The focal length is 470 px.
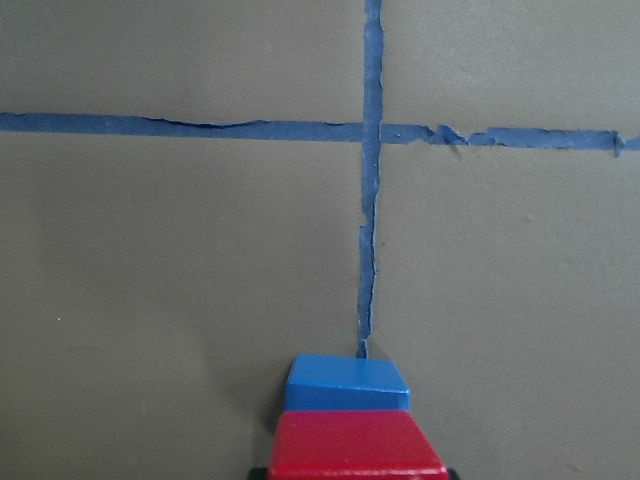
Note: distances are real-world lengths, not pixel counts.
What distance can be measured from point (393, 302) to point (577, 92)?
142mm

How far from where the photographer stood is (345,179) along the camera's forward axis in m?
0.236

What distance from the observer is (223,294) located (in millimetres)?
235

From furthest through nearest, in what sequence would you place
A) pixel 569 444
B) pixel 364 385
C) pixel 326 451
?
pixel 569 444 > pixel 364 385 > pixel 326 451

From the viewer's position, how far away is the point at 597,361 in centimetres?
23.3

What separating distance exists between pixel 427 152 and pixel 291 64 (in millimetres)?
82

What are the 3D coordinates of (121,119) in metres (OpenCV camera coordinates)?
(-0.101, -0.063, 0.237)

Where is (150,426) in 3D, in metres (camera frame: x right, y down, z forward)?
(-0.085, 0.092, 0.233)

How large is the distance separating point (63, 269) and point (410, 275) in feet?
0.575

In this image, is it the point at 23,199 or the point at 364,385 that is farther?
the point at 23,199

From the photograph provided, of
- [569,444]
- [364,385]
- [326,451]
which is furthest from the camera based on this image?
[569,444]

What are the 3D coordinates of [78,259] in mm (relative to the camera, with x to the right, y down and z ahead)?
(-122, 8, 235)

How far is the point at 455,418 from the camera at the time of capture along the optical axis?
23.3 centimetres

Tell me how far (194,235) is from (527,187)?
6.69 inches

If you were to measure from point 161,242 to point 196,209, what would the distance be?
24 mm

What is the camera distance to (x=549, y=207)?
9.24 inches

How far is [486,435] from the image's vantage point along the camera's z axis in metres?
0.232

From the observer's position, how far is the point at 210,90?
0.778 feet

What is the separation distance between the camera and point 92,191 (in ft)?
0.775

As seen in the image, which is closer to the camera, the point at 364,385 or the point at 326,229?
the point at 364,385

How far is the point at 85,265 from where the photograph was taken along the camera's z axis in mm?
235

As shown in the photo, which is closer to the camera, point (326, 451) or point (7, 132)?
point (326, 451)

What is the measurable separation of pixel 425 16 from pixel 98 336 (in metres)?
0.232
